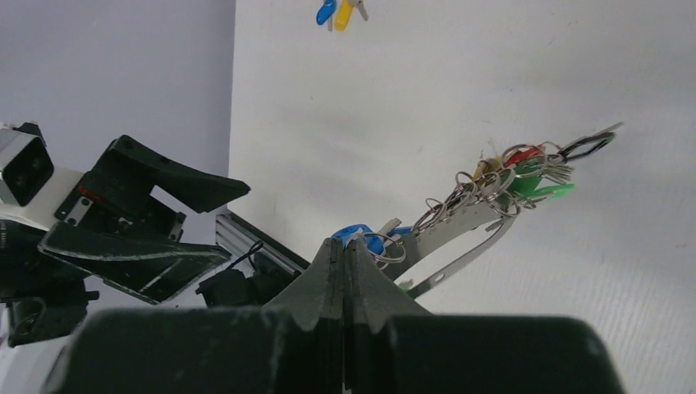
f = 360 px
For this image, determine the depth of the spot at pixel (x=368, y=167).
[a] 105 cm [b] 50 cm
b
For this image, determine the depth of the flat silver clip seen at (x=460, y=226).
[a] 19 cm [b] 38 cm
a
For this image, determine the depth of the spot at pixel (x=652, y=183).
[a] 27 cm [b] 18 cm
a
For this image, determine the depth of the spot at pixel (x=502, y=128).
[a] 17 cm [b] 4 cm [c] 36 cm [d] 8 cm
c
